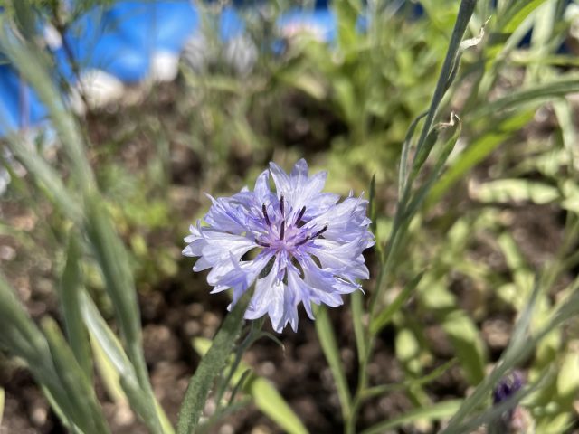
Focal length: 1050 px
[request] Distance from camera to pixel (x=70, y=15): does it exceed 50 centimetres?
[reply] no
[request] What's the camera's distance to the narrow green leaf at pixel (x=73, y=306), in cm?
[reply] Depth: 21.1 centimetres.
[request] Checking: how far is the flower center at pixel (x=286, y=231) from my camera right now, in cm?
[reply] Estimated at 23.0 centimetres.
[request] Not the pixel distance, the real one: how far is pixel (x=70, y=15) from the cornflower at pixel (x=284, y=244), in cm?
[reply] Estimated: 13.3 centimetres.
